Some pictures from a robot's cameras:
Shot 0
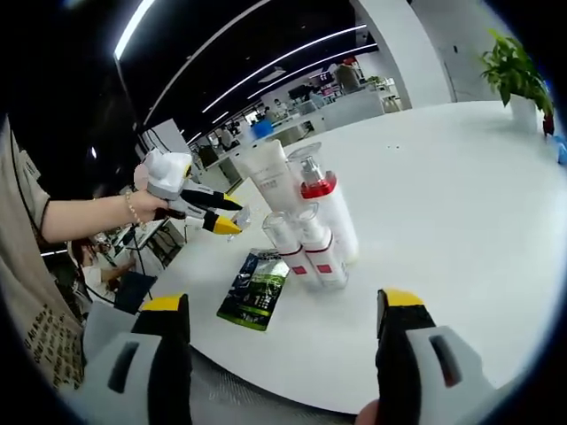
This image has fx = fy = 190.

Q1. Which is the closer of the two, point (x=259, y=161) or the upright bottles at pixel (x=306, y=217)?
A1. The upright bottles at pixel (x=306, y=217)

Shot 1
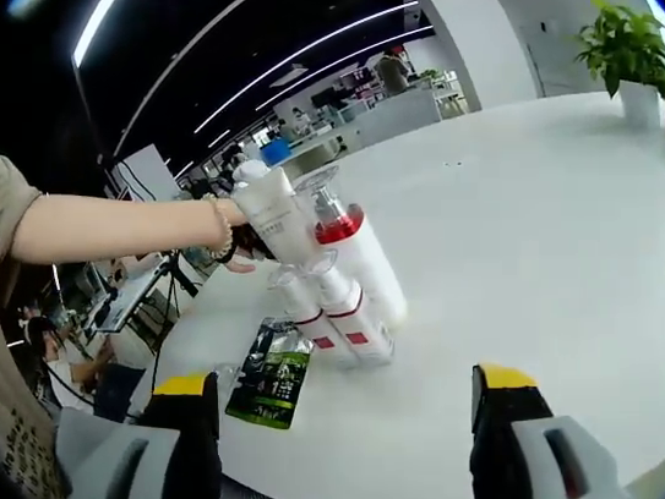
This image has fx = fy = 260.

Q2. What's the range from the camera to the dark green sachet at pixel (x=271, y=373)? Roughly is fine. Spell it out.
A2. Twenty-seven centimetres

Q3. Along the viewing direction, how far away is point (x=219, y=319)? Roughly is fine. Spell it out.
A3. Forty-six centimetres

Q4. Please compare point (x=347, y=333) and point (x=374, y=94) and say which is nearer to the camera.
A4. Point (x=347, y=333)

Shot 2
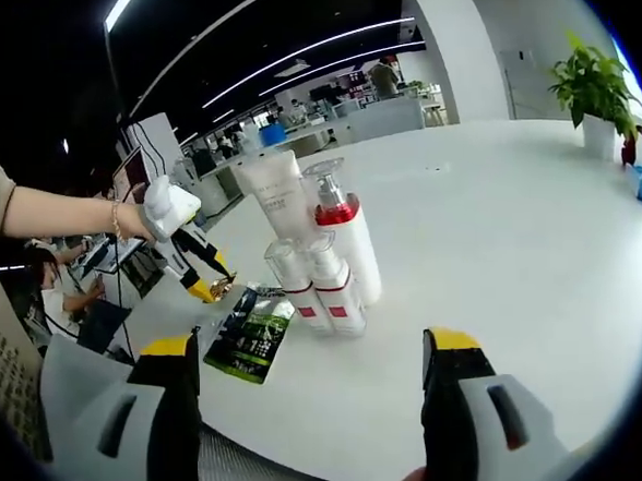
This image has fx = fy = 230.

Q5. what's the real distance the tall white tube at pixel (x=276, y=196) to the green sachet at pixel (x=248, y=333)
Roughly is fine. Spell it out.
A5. Eighteen centimetres

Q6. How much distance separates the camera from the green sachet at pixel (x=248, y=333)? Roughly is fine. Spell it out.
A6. Twenty-seven centimetres

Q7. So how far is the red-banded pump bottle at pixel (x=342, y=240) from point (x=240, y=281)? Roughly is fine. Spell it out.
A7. Twenty-six centimetres

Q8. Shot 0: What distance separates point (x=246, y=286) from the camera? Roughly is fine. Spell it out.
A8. Twenty-nine centimetres

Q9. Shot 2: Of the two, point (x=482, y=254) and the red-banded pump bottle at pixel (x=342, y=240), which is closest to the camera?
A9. The red-banded pump bottle at pixel (x=342, y=240)

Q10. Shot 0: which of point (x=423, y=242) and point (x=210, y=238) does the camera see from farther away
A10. Point (x=210, y=238)

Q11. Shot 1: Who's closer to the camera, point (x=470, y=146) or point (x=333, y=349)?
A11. Point (x=333, y=349)

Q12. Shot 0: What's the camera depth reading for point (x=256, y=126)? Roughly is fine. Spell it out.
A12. Two hundred seventy-nine centimetres

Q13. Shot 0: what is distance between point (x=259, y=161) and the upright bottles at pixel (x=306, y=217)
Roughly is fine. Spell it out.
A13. Nine centimetres

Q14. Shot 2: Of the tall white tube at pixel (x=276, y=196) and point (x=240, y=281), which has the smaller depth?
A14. The tall white tube at pixel (x=276, y=196)

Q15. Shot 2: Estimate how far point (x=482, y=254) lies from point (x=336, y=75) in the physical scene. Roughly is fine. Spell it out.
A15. Five hundred twenty-eight centimetres

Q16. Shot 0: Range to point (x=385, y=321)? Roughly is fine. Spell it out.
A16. Seven centimetres

